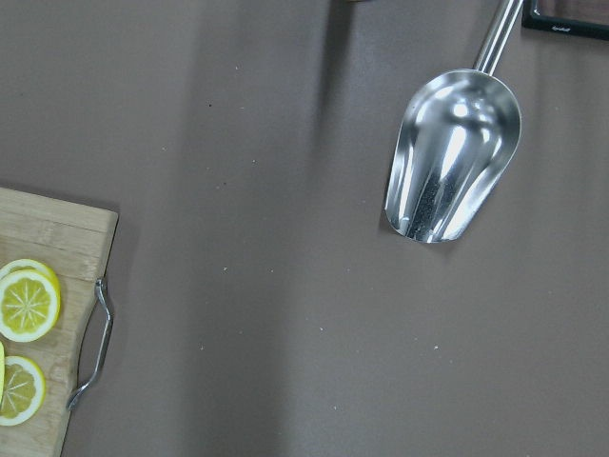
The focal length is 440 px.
dist the point at x=131, y=95 to the metal scoop at x=456, y=157? I need it in cm.

30.8 cm

Work out how far the point at x=292, y=398 is from the point at x=167, y=439. I need it in cm.

11.7 cm

Report the depth value at the metal scoop at x=456, y=157. I need it in cm.

38.5 cm

camera to the point at x=131, y=95 distance pls
I need it in cm.

42.2 cm

Please report the distance between the lens and the point at x=495, y=208. I need it in cm.

40.5 cm

Give me the direct distance from the point at x=47, y=70 to the point at x=495, y=208. I need it in cm.

44.7 cm

Report the depth value at the point at x=167, y=439. I need it in cm.

39.2 cm

